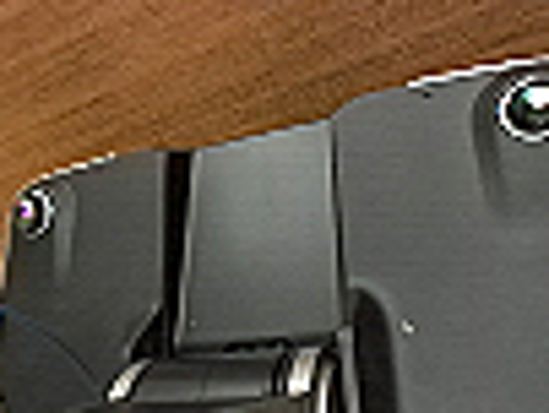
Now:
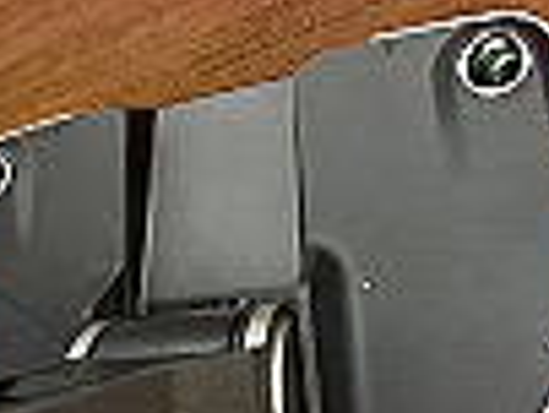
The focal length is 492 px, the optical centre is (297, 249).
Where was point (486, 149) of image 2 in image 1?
[529, 192]
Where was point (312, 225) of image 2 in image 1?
[351, 268]
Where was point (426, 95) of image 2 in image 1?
[466, 139]
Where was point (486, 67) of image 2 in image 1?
[528, 112]
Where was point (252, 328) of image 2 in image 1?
[296, 372]
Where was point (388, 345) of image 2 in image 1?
[434, 391]
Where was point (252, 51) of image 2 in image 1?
[287, 94]
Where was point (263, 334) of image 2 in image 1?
[307, 379]
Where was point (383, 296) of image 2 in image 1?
[427, 340]
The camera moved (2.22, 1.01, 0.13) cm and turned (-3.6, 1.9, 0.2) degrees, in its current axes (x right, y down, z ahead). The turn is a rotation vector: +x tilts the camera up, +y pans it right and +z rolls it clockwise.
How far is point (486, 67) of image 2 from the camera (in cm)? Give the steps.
Same point in image 1: (528, 112)
Lens distortion: small
Corrected for the turn = (528, 112) rotated by (3.6, -1.9, -0.2) degrees = (512, 80)
Shift in x = 512 - 486 = 26 px
Pixels from centre = 512 - 297 = 215 px
Depth = (focal length * move right - pixels from centre * move ahead) / shift = (492 * 2.22 - 215 * 0.13) / 26 = (1092.24 - 27.95) / 26 = 1064.29 / 26 = 40.9 cm
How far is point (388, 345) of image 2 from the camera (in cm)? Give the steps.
Same point in image 1: (434, 391)
Lens distortion: small
Corrected for the turn = (434, 391) rotated by (3.6, -1.9, -0.2) degrees = (415, 357)
Shift in x = 415 - 388 = 27 px
Pixels from centre = 415 - 297 = 118 px
Depth = (focal length * move right - pixels from centre * move ahead) / shift = (492 * 2.22 - 118 * 0.13) / 27 = (1092.24 - 15.34) / 27 = 1076.9 / 27 = 39.9 cm
